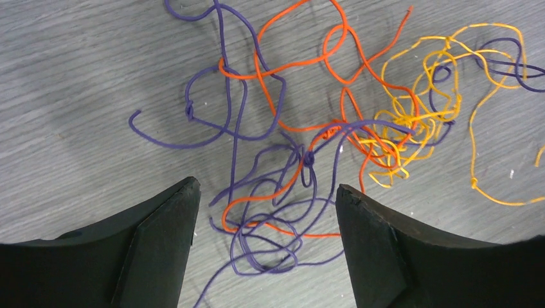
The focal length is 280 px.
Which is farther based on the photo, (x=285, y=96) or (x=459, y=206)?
(x=459, y=206)

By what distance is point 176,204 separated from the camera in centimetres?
11.2

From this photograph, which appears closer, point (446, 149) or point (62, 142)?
point (62, 142)

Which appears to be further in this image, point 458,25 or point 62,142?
point 458,25

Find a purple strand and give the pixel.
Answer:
[207, 286]

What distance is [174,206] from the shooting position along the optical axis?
0.360ft

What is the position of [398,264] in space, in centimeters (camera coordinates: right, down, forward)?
(3.5, 3.0, 7.6)

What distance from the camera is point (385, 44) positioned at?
181mm

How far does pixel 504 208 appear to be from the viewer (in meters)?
0.269

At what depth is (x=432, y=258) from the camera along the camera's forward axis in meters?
0.060

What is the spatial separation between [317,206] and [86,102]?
0.158 metres

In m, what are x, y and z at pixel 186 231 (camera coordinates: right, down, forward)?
(-0.039, 0.036, 0.127)

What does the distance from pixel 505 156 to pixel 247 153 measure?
0.237m

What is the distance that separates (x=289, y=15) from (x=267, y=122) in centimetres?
6.4

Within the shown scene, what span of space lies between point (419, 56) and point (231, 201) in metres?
0.163

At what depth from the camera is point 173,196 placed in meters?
0.114

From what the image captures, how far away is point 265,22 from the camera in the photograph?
156 millimetres

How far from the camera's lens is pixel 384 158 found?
0.680 ft
